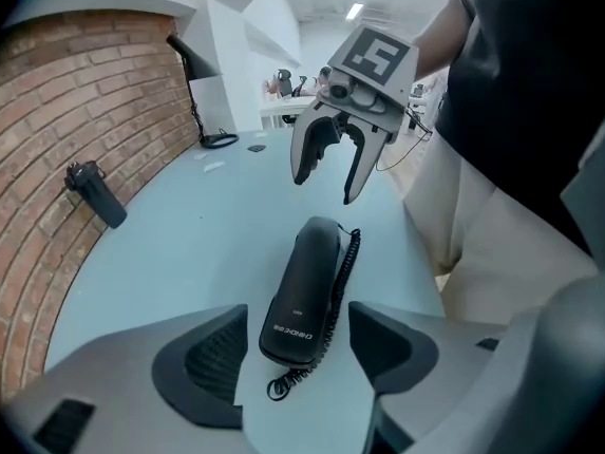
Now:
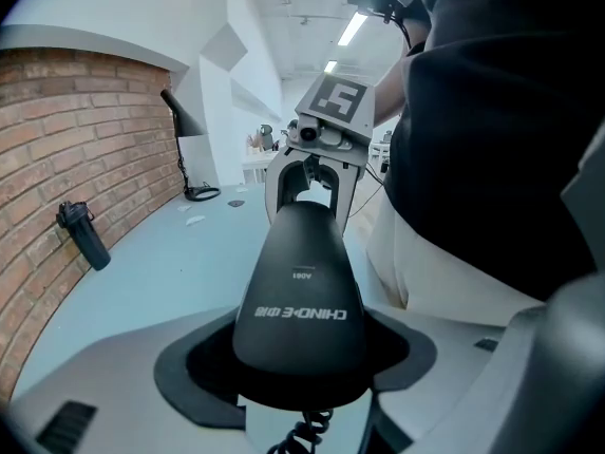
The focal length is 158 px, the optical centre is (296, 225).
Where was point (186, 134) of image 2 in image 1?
[198, 77]
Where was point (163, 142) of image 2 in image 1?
[173, 90]
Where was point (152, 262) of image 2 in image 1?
[170, 212]
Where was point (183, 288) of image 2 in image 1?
[204, 236]
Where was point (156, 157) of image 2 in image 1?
[167, 107]
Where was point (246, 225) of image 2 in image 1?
[269, 170]
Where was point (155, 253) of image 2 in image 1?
[173, 203]
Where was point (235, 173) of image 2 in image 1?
[253, 120]
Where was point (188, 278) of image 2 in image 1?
[209, 225]
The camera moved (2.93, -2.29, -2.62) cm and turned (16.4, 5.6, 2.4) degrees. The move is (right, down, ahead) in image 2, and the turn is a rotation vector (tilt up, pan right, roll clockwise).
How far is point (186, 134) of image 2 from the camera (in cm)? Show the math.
In image 1: (198, 77)
Lens distortion: too large to triangulate
Depth ≈ 49.4 cm
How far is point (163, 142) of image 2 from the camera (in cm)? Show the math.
In image 1: (173, 90)
Lens distortion: too large to triangulate
Depth ≈ 58.2 cm
